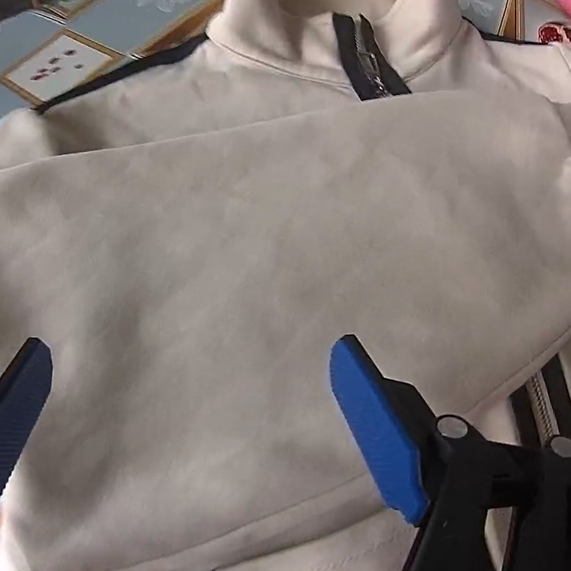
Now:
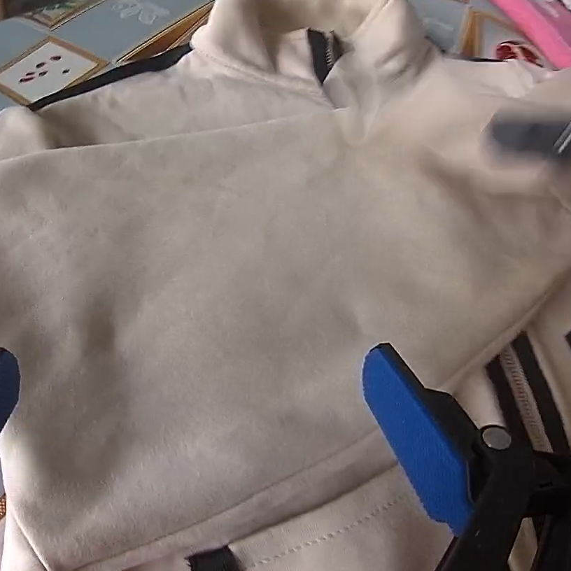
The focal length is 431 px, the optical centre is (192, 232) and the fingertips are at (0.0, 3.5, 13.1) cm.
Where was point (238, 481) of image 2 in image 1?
[227, 511]
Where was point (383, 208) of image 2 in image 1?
[408, 214]
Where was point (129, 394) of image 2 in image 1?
[123, 414]
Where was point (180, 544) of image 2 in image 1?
[164, 569]
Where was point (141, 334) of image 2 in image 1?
[139, 352]
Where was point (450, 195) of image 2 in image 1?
[484, 198]
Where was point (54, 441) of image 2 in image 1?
[45, 458]
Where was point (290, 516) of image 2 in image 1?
[278, 549]
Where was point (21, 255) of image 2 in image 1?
[21, 268]
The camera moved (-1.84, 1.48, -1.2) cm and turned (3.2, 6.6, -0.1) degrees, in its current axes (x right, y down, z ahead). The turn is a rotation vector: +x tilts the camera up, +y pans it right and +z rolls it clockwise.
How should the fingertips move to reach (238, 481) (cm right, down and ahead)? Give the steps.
Match in image 1: (227, 511)
Lens distortion: too large to triangulate
Depth ~ 13.1 cm
Right of the camera ~ 1.6 cm
Down from the camera ~ 8.6 cm
From the fingertips = (right, down, depth) - fingertips = (1.6, 8.6, 13.1) - (0.0, 3.5, 13.1) = (1.6, 5.1, 0.0) cm
Between the fingers? no
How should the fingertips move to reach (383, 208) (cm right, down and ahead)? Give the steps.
Match in image 1: (408, 214)
Lens distortion: too large to triangulate
Depth ~ 20.8 cm
Right of the camera ~ 9.9 cm
Down from the camera ~ -1.2 cm
From the fingertips = (right, down, depth) - fingertips = (9.9, -1.2, 20.8) - (0.0, 3.5, 13.1) = (9.9, -4.7, 7.7) cm
Between the fingers? no
